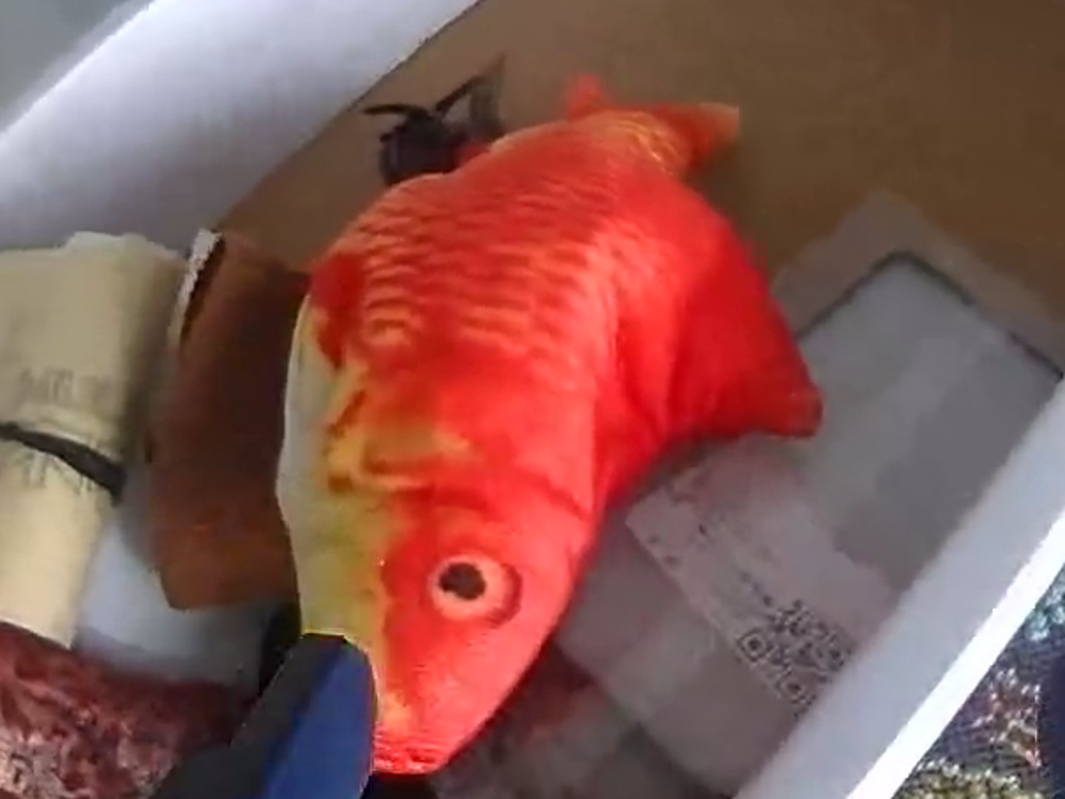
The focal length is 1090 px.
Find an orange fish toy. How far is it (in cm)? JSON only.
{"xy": [529, 323], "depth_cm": 20.3}
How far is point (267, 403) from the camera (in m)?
0.24
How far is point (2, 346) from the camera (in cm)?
24.0
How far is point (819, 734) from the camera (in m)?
0.17
